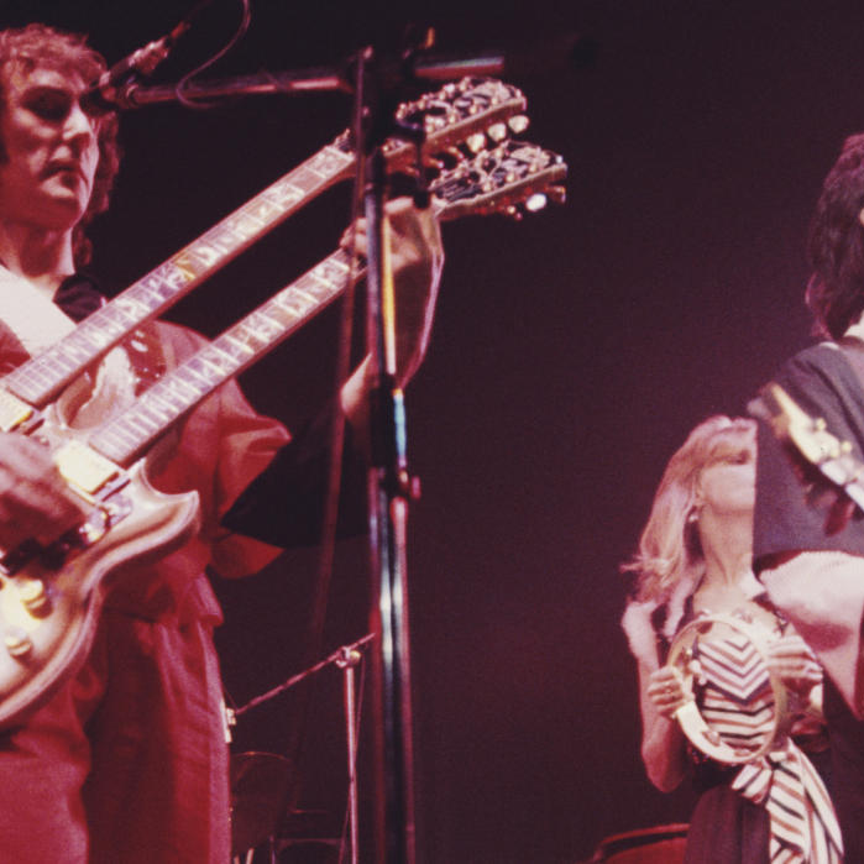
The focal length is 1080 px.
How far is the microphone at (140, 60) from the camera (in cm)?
222.3
